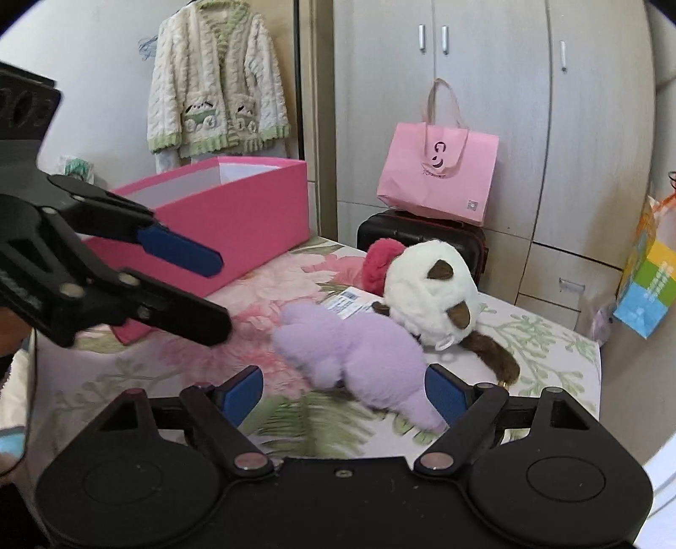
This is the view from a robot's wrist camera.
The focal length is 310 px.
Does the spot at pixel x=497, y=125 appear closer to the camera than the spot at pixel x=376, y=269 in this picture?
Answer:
no
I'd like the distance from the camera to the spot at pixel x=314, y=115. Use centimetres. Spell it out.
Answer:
one hundred eleven centimetres
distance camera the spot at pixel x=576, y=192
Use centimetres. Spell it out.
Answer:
sixty-eight centimetres
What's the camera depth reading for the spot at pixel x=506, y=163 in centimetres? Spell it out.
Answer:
seventy-seven centimetres
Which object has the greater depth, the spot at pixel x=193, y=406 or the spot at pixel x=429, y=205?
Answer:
the spot at pixel x=429, y=205
